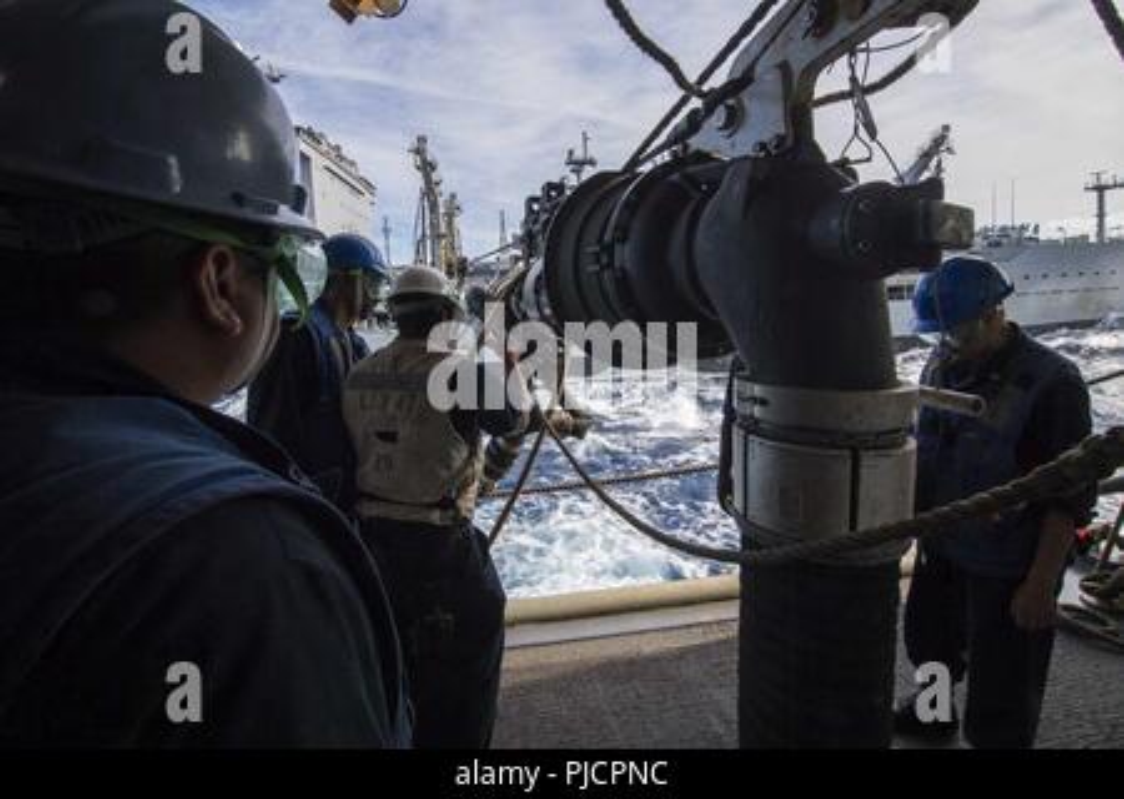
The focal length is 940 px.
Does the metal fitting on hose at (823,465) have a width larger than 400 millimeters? No
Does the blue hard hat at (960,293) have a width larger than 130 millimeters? Yes
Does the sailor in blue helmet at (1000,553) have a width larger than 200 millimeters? Yes
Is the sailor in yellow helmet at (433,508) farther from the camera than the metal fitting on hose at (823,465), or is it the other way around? My answer is the sailor in yellow helmet.
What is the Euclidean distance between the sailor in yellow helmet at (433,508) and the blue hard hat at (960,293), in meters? The distance is about 1.775 meters.
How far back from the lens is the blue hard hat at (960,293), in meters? 2.889 meters, roughly.
